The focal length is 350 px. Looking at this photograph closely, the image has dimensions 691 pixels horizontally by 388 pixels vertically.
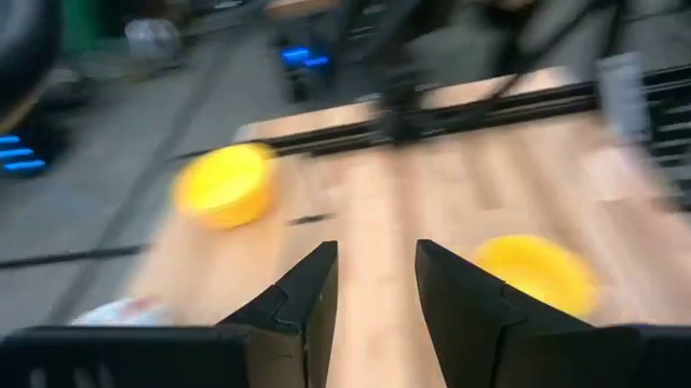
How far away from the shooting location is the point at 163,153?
2653mm

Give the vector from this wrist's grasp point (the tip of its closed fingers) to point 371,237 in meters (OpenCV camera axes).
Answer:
(0.029, 0.047, 0.465)

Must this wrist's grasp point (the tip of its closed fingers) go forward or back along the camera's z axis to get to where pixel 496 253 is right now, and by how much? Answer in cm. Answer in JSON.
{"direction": "forward", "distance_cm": 32.8}

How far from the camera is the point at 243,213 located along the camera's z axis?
0.56m

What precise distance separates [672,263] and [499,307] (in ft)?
1.75

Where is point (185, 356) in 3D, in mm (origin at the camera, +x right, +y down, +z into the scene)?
(-17, 16, 35)

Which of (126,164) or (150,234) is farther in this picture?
(126,164)

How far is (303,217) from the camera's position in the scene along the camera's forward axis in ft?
2.12

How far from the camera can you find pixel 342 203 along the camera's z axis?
648mm

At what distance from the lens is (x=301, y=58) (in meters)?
2.37

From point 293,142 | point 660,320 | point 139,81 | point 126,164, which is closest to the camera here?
point 660,320

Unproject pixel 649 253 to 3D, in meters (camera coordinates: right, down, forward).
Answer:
(0.392, 0.073, 0.449)

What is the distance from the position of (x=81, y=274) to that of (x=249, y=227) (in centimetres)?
184.4

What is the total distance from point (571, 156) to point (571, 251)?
0.20 meters

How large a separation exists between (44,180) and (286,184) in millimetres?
3041

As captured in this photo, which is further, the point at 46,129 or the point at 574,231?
the point at 46,129

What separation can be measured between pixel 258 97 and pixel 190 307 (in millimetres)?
2685

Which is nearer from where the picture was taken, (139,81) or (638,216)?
(638,216)

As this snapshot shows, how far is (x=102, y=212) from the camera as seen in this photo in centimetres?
227.5

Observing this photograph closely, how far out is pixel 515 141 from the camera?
25.88 inches

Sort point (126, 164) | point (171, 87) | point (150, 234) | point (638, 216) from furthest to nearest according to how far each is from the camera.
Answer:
point (171, 87) → point (126, 164) → point (150, 234) → point (638, 216)

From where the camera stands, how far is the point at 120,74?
12.514 ft

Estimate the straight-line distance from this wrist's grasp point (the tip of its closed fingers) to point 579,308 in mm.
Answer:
380

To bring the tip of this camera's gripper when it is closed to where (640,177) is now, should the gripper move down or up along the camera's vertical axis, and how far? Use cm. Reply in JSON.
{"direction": "up", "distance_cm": 5.0}

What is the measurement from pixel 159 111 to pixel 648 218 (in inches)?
140.76

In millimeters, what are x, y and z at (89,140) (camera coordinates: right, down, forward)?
(-2298, -506, 3071)

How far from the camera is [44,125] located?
278.0 centimetres
